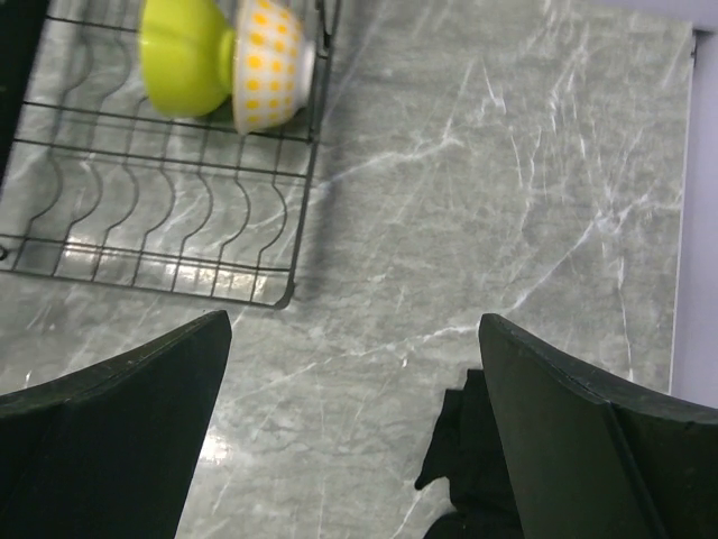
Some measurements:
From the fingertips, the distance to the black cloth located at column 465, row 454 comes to 283 millimetres.
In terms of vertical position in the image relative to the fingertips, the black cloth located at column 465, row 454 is further down.
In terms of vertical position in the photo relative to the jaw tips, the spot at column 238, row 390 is further down.
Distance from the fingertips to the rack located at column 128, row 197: 369 millimetres.
